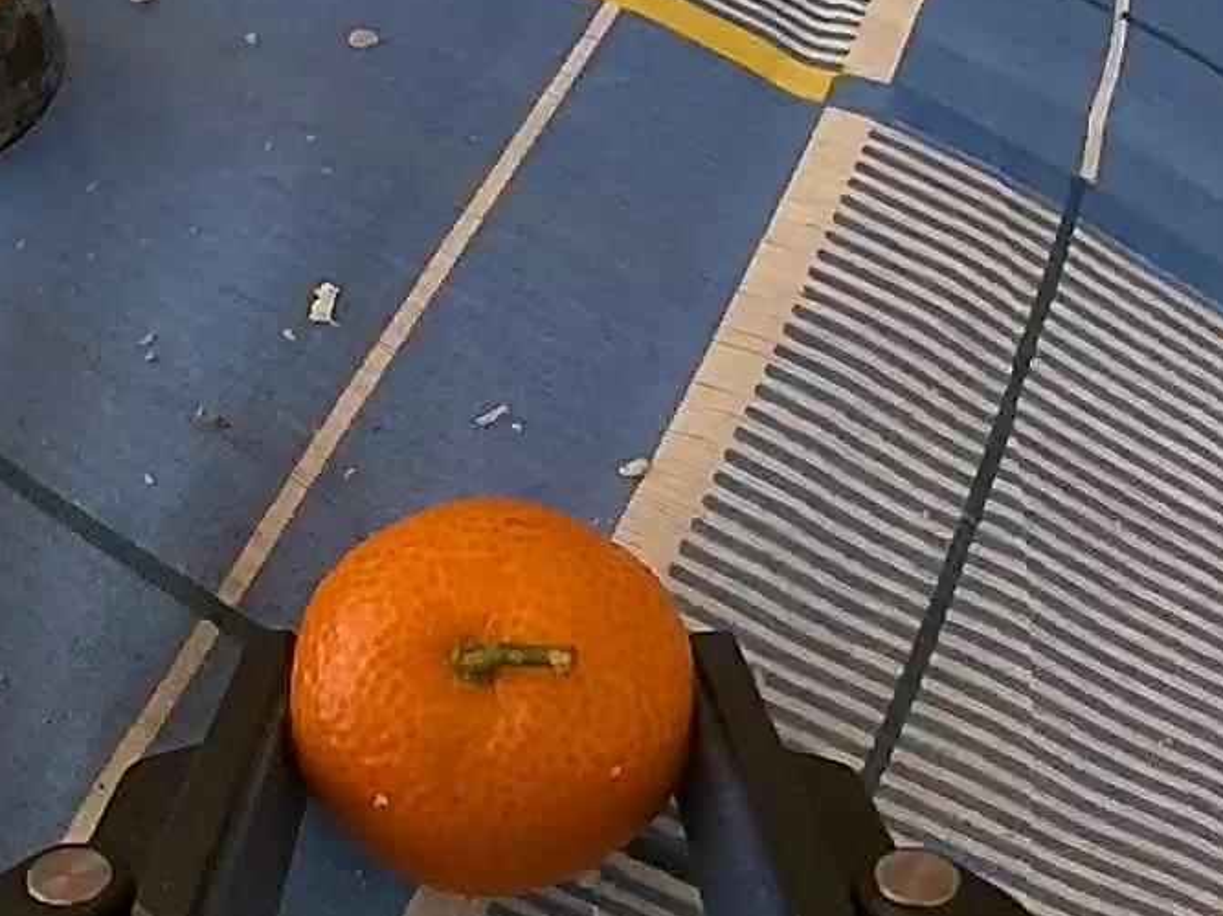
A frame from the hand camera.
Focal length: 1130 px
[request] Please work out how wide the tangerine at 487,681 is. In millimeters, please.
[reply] 38
